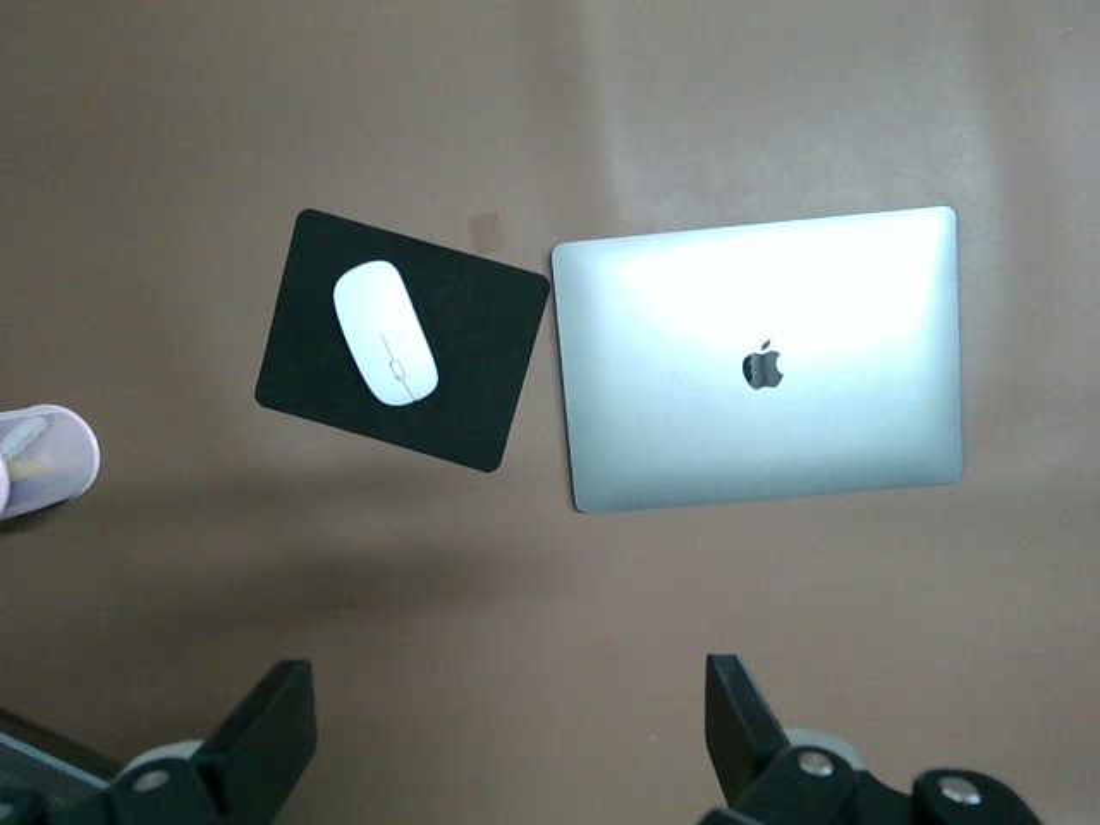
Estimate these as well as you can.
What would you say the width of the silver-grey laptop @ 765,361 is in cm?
20.8 cm
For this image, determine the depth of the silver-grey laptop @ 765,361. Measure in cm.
51.1 cm
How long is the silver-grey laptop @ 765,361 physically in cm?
30.1 cm
